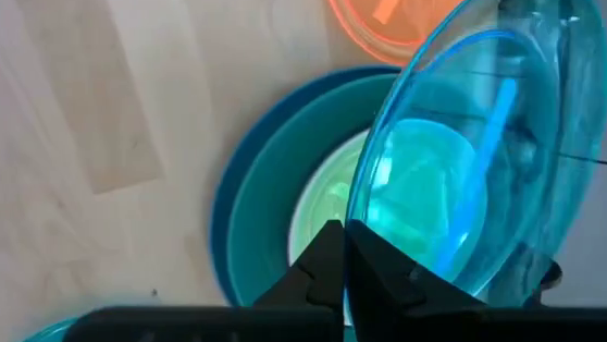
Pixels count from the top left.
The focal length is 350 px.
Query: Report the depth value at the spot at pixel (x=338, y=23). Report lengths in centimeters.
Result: 26.4
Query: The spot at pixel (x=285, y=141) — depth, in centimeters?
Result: 24.3
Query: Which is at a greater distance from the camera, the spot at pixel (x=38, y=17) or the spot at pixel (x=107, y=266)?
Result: spot at pixel (x=107, y=266)
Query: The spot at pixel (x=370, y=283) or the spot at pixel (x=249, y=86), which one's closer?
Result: spot at pixel (x=370, y=283)
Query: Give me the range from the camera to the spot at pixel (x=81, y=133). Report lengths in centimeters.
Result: 23.6
